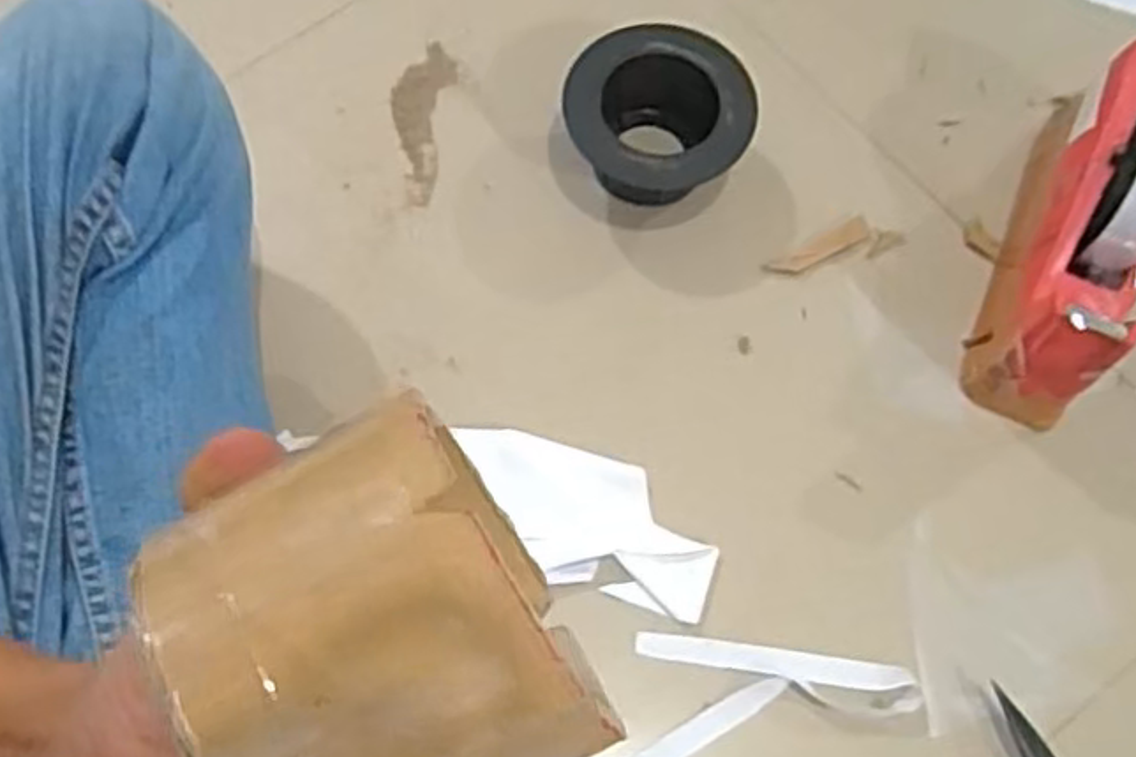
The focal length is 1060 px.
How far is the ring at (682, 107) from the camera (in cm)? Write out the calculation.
Edges: (562, 115), (758, 115)
Physical size: about 11.5 cm
Size in the image = 758 - 562 = 196 px
Distance from the camera = focal length * physical size / size in the image = 1060 * 11.5 / 196 = 62.2 cm
